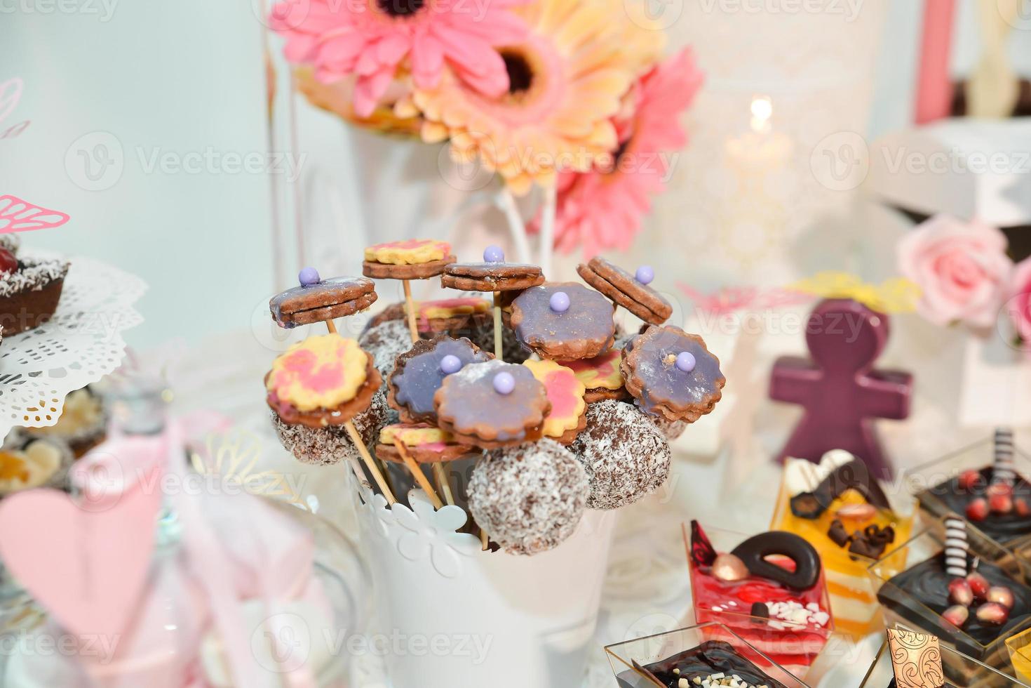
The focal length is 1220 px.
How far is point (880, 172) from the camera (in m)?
0.72
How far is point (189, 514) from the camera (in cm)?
46.8
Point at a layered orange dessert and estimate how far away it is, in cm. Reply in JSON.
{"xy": [842, 530], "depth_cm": 49.6}
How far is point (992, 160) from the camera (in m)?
0.62
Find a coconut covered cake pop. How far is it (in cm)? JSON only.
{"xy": [529, 496], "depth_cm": 35.7}
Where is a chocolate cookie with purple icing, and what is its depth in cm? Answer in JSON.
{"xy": [492, 404], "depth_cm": 36.1}
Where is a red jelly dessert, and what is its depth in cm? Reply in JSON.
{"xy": [763, 593], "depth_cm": 46.0}
